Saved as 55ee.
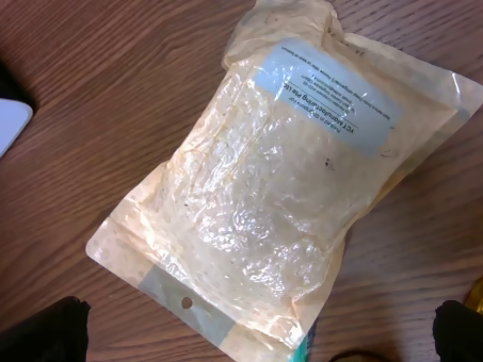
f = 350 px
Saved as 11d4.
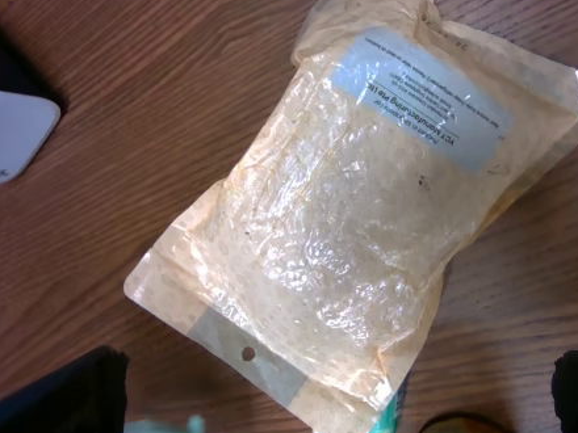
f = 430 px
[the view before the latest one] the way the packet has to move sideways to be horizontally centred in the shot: left.
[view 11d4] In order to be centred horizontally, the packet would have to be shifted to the left.
